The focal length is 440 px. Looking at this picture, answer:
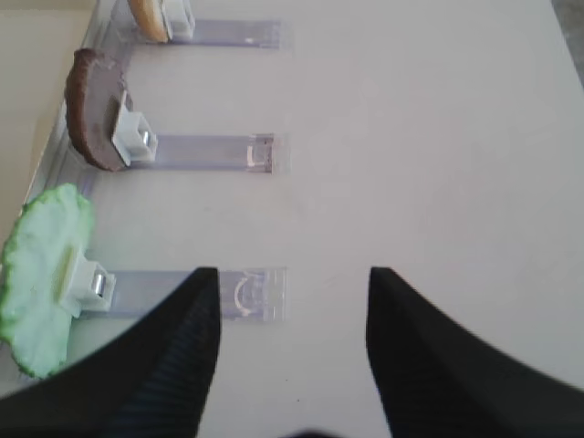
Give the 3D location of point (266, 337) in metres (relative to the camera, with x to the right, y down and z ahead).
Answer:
(-0.019, 0.092, 0.312)

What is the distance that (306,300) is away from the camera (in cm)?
32.5

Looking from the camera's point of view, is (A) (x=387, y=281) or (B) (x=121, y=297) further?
(B) (x=121, y=297)

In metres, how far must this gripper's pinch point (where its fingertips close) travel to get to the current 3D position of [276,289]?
0.210

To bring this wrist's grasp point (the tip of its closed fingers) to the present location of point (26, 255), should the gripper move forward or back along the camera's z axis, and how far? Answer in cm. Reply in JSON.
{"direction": "forward", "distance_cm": 11.9}

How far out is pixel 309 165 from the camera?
382mm

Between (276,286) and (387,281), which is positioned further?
(276,286)

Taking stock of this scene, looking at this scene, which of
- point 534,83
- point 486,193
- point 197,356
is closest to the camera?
point 197,356

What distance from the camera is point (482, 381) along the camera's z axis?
2.62 inches

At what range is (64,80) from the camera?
0.428 m

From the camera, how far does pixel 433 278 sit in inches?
13.10

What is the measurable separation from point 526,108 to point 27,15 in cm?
51.0

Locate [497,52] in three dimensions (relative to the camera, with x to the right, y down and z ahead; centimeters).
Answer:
(20.1, -15.1, 44.4)

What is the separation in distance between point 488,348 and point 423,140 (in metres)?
0.335

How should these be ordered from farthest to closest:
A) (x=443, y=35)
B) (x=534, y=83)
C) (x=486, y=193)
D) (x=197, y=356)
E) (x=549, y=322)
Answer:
(x=443, y=35), (x=534, y=83), (x=486, y=193), (x=549, y=322), (x=197, y=356)

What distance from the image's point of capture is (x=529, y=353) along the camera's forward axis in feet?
1.005

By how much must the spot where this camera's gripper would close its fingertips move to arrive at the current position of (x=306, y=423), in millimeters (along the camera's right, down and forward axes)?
(8, 114, 163)

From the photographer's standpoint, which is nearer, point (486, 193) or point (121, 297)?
point (121, 297)

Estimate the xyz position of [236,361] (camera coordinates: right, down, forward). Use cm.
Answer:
(-3.9, 10.7, 30.4)

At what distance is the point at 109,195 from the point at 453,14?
38.6 centimetres

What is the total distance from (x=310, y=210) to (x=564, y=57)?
0.996 ft

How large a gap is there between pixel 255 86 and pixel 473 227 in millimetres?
233

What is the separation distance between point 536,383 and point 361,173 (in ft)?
1.041

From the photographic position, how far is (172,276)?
13.17 inches

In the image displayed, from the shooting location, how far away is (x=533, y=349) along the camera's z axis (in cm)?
30.7

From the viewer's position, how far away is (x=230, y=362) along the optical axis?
304 millimetres

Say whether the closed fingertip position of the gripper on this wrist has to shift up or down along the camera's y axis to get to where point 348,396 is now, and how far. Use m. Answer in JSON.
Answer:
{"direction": "down", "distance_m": 0.100}
